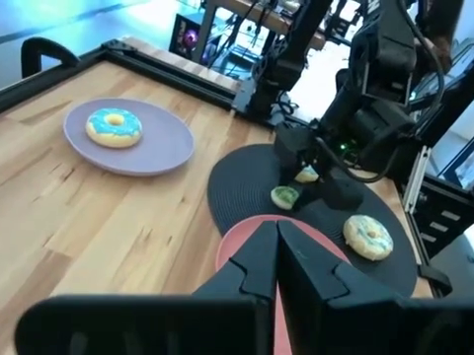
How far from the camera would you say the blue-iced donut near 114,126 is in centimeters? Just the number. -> 48.9
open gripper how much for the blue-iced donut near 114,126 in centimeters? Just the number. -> 8.0
